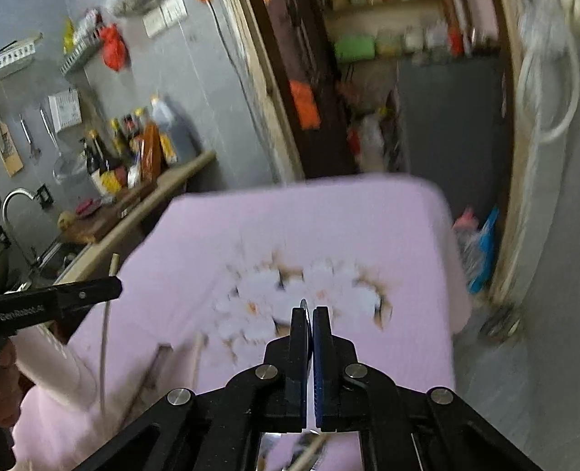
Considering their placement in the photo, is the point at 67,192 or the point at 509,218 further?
the point at 67,192

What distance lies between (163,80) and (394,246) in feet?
2.92

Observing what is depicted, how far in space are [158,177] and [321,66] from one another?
105.7cm

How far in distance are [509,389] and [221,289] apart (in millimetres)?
963

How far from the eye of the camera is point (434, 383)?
0.16 metres

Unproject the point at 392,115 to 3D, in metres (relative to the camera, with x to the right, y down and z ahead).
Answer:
(0.625, -0.749, 1.546)

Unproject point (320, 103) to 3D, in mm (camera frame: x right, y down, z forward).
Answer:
(156, -713, 1389)

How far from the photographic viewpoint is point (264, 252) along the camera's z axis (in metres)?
0.35

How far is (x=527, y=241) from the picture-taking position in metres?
0.65

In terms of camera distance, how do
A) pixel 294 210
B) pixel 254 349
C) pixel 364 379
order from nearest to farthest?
pixel 364 379, pixel 254 349, pixel 294 210

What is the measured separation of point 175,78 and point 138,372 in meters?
0.85

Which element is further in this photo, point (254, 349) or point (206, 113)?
point (206, 113)

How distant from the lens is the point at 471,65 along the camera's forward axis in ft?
2.33

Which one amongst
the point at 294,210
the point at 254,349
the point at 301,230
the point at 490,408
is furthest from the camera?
the point at 490,408

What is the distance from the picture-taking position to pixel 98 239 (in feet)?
1.83

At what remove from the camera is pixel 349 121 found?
1608 mm

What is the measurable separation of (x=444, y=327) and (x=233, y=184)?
0.85 meters

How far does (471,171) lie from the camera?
0.95m

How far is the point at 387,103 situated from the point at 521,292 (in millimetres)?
1313

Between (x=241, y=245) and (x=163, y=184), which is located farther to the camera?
(x=163, y=184)

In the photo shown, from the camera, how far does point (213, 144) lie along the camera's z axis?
86.1 cm

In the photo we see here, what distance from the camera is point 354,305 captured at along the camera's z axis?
24.0 centimetres

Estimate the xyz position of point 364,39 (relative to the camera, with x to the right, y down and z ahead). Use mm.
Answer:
(448, -1237, 1401)
